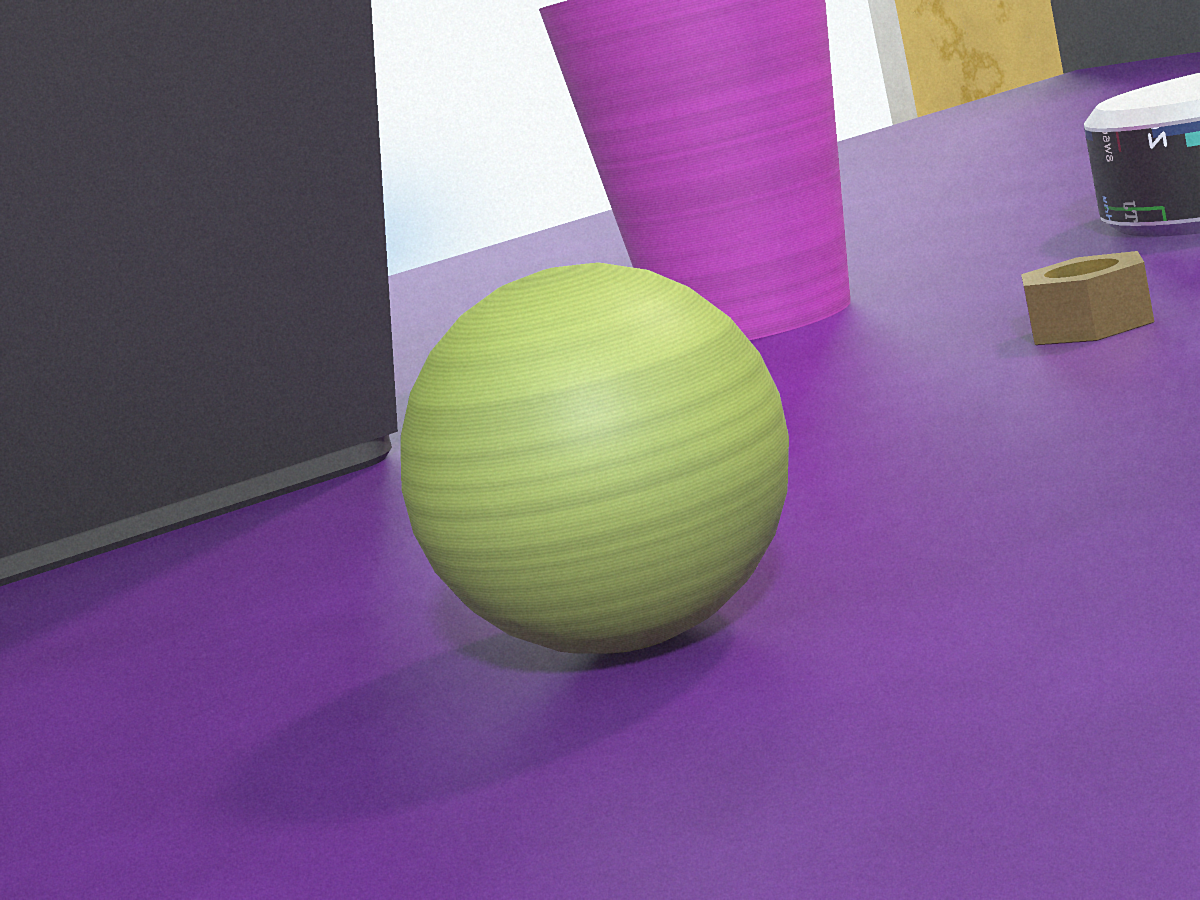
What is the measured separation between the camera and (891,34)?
556.7 centimetres

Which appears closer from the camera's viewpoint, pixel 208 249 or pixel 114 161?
pixel 114 161

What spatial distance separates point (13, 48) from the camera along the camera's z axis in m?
0.337

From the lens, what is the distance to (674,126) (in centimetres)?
47.1

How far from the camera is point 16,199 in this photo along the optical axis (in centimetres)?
35.6

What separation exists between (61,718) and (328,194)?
0.136 m

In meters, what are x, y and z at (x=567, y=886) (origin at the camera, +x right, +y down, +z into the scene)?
(-0.004, 0.048, 0.199)

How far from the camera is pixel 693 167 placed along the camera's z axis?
1.556 feet

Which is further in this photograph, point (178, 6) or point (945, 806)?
point (178, 6)

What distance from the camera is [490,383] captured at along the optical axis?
245 millimetres

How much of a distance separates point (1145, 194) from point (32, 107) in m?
0.291

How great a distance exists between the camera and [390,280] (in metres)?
0.857

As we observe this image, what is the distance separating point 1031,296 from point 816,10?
12.1 centimetres

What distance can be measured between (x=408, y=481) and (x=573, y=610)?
0.030 m

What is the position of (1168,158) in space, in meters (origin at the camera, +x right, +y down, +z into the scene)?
(0.149, -0.076, 0.480)

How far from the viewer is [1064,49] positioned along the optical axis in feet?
3.616

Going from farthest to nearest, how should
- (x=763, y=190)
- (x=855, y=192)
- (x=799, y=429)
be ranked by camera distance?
(x=855, y=192), (x=763, y=190), (x=799, y=429)

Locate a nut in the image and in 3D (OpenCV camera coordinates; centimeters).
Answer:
(1088, 298), at (10.4, -3.2, 39.0)
